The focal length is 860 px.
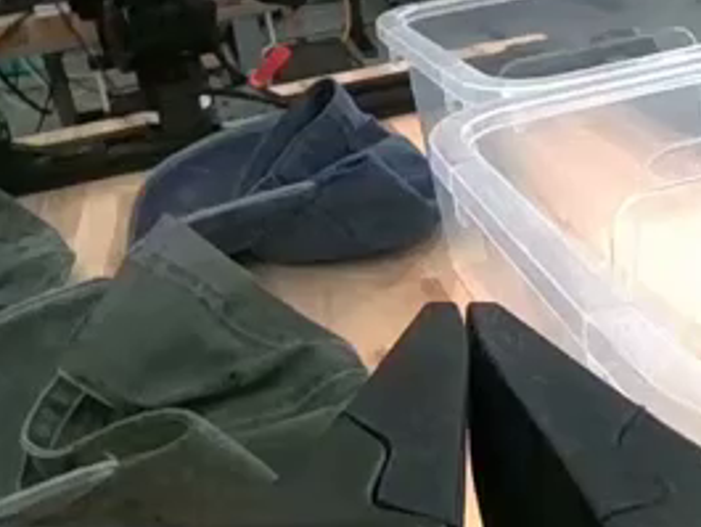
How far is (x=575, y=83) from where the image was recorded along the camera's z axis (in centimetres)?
29.7

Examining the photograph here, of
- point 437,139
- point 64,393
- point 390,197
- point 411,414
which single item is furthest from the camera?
point 390,197

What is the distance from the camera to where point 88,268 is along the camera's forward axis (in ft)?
1.89

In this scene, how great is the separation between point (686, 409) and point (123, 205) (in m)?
0.56

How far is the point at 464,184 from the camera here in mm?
265

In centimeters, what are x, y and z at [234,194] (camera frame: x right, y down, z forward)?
(-7.8, -4.7, 58.2)

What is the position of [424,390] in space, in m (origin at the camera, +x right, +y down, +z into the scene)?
(0.007, 0.012, 0.080)

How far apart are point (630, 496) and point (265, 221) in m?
0.45

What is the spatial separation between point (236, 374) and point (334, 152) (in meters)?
0.21

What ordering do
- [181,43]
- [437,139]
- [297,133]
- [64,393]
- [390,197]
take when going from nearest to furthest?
[437,139] → [64,393] → [390,197] → [297,133] → [181,43]

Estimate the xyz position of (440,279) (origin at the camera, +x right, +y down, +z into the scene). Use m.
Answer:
(0.052, 0.008, 0.488)

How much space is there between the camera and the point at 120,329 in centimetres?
39.7

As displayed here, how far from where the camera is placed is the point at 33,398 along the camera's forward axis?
1.308 feet

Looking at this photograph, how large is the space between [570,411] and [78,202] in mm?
662

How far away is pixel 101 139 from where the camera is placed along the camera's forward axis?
769 millimetres

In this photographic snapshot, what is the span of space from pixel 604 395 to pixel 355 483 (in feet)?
0.09

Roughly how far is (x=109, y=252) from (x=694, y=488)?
1.846 feet

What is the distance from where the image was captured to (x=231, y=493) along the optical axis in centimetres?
30.9

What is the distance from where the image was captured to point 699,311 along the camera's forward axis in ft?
1.17

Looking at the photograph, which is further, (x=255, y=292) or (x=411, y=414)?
(x=255, y=292)

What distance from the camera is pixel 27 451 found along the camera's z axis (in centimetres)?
37.3

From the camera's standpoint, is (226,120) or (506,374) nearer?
(506,374)
